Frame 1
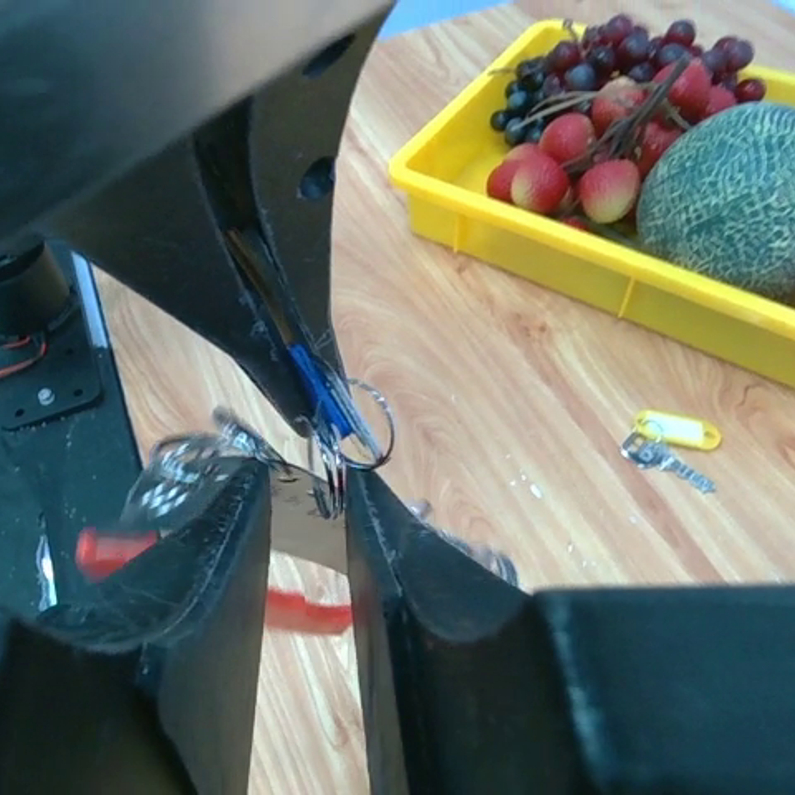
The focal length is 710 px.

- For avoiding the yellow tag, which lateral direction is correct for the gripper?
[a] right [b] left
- b
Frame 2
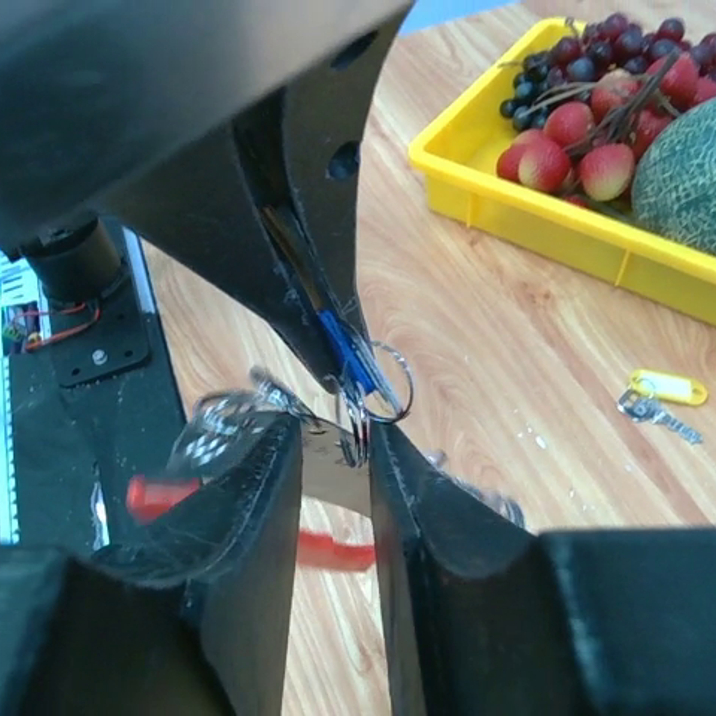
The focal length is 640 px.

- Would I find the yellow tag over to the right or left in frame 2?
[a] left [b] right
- b
